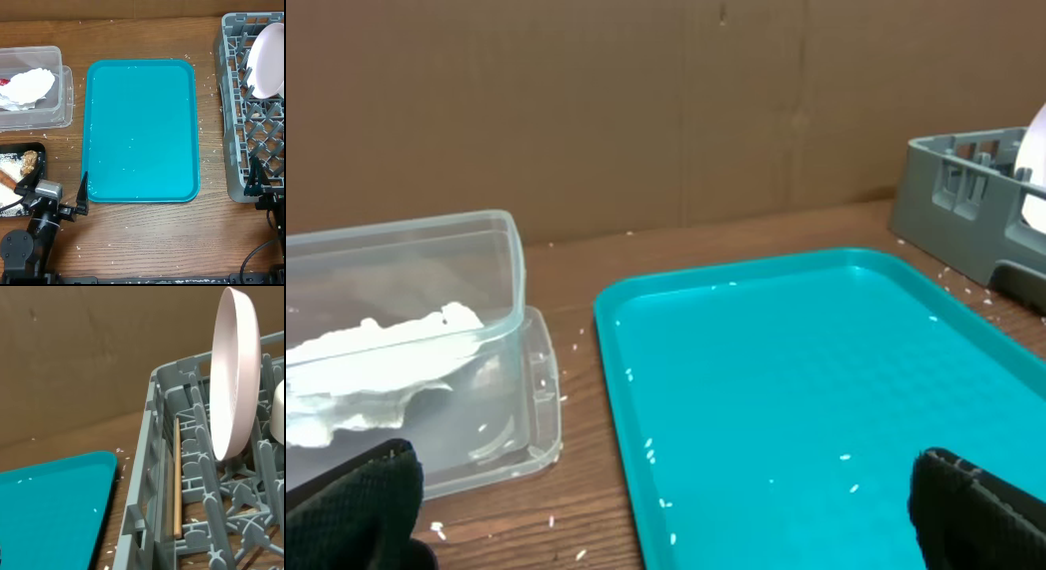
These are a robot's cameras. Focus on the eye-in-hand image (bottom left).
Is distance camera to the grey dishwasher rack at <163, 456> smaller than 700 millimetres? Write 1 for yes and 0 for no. 1
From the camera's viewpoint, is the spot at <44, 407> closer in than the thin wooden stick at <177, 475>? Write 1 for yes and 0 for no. 0
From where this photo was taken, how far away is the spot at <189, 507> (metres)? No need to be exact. About 0.37 metres from the camera.
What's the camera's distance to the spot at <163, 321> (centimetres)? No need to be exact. I'd say 56 centimetres.
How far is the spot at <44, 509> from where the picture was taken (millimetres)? The spot at <44, 509> sits about 455 millimetres away.
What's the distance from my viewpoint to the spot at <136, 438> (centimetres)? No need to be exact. The depth is 56 centimetres.
